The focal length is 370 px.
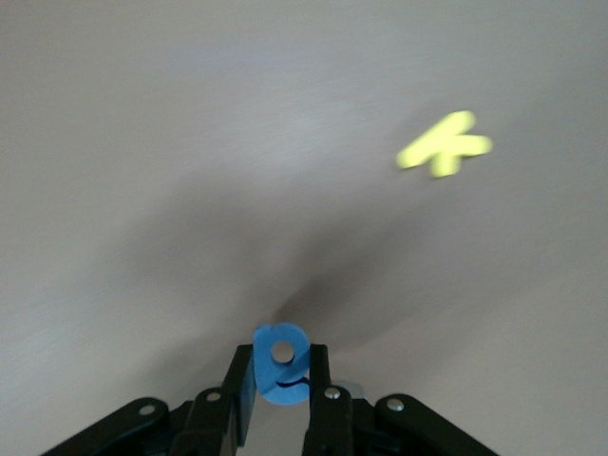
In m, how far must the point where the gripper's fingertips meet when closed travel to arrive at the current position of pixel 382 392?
0.051

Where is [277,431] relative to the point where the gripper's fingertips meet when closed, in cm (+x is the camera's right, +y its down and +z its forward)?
(-0.3, 3.6, 0.9)

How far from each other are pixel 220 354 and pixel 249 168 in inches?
3.38

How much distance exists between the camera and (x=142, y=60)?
157 millimetres

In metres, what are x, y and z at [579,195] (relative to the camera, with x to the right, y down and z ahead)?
(0.126, -0.016, 0.168)

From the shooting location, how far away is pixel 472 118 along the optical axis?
0.163m

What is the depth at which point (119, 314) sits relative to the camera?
0.544 ft

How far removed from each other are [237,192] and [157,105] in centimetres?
5.1

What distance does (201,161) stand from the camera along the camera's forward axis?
161 mm

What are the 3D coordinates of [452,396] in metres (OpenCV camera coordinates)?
(0.070, 0.080, 0.174)

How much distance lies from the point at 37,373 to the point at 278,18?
0.193 metres

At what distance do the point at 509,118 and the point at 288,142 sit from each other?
0.328ft

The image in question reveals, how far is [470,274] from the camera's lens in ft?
0.555

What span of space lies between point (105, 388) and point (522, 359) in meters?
0.196

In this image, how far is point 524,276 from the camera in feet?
0.559

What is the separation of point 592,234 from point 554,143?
0.046 meters

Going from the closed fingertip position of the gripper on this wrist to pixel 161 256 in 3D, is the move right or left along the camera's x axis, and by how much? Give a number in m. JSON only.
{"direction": "left", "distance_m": 0.054}

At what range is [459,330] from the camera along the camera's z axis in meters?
0.171

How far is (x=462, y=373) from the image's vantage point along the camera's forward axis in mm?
173

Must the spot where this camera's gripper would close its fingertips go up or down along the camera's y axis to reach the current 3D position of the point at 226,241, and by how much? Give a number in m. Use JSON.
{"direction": "up", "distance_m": 0.054}

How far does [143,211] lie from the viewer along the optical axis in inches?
6.39

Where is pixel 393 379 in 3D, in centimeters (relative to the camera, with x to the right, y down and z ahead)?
(4.1, 7.1, 17.2)
